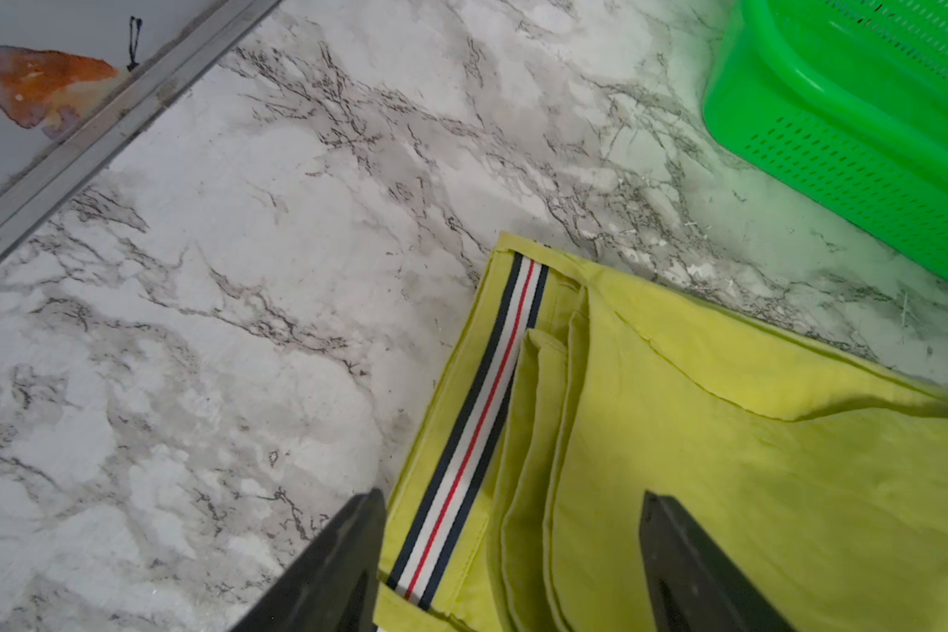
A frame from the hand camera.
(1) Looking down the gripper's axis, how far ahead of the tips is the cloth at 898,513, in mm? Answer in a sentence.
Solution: Along where the gripper points, the separation between its tips and the cloth at 898,513 is 76mm.
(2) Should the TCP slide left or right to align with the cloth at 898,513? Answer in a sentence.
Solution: For alignment with the cloth at 898,513, the direction of travel is right.
